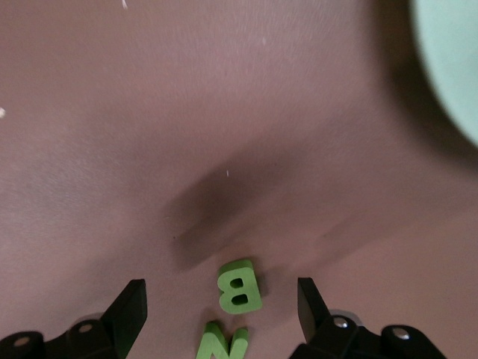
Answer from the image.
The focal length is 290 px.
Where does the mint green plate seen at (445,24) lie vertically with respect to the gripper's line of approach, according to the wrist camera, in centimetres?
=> up: 13.4cm
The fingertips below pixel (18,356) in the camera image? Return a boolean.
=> false
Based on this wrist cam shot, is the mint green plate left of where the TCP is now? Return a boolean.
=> false
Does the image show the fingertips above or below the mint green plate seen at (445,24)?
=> below
